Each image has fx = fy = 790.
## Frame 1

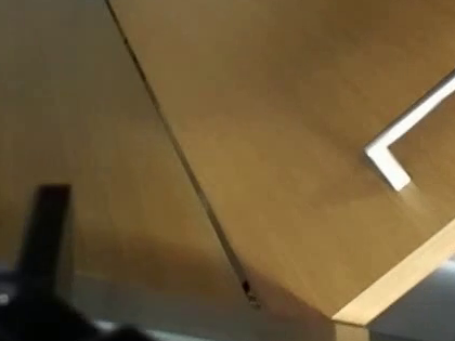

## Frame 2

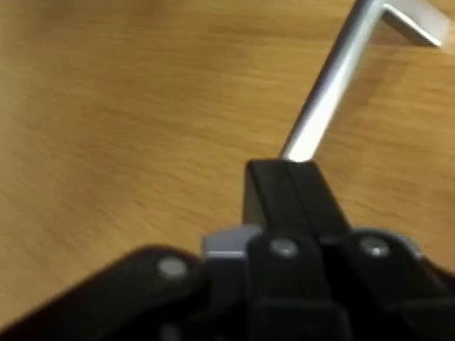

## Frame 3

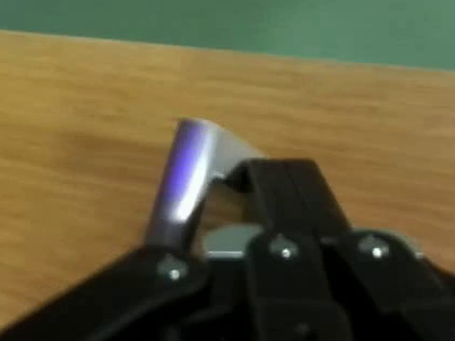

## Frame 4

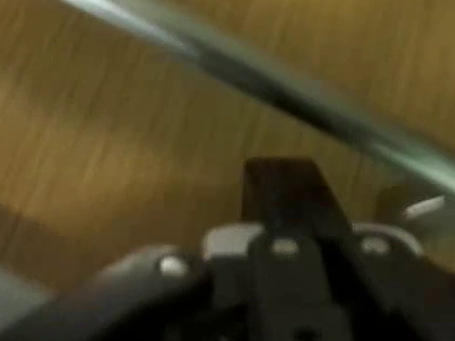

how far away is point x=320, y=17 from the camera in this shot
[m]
0.214 meters

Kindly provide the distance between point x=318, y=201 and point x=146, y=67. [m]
0.063 meters

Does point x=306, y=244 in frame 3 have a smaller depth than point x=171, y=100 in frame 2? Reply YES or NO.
YES

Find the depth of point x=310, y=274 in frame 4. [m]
0.122 meters

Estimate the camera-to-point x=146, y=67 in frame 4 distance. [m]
0.192 meters

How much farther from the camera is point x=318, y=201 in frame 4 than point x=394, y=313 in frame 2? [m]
0.040 meters

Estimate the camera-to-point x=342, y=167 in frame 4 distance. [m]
0.200 meters

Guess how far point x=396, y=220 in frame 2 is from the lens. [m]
0.256 meters

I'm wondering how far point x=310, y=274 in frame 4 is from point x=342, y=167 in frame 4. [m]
0.081 meters

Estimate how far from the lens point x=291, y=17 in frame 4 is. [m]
0.211 meters

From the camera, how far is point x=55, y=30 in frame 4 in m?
0.187 meters

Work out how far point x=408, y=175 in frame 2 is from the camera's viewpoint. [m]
0.259 meters

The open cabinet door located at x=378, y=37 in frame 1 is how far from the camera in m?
0.577 meters

